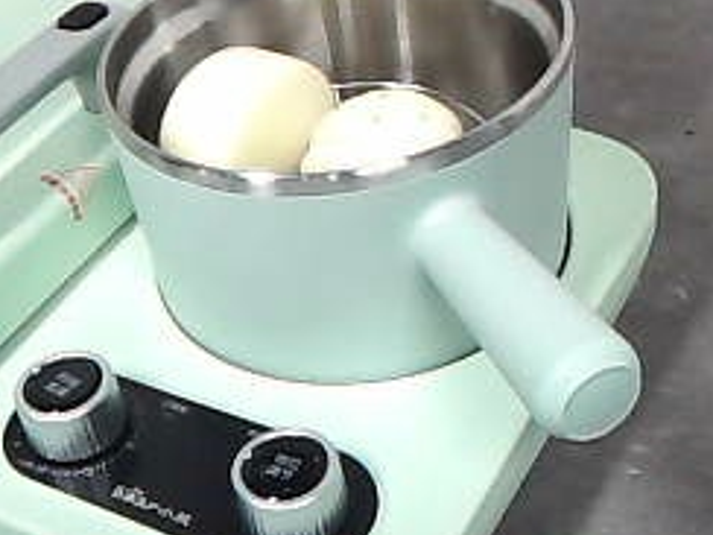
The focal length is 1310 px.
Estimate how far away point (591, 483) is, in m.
0.46
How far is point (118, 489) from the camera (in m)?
0.41
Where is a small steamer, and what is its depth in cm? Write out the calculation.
Pixel: (337, 270)
Edge pixels: (144, 239), (566, 162)
Apparent span = sqrt((566 - 144)^2 + (239 - 162)^2) = 429 px
Actual span ≈ 14.0 cm
Depth = focal length * actual span / apparent span = 1310 * 14.0 / 429 = 42.8 cm
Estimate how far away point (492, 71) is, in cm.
45.2
